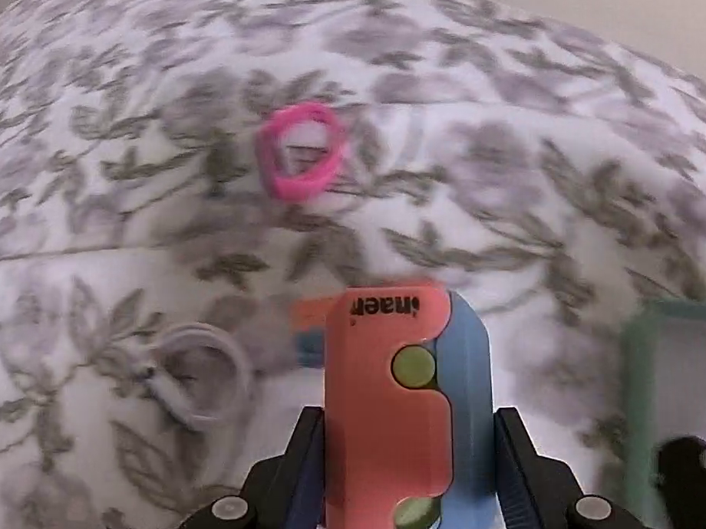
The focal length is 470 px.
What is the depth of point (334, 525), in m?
0.103
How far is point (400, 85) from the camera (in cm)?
29.7
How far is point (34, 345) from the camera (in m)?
0.219
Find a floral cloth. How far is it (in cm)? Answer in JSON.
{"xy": [24, 203], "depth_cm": 25.8}
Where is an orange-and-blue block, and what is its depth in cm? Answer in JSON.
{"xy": [408, 425], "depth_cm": 10.8}
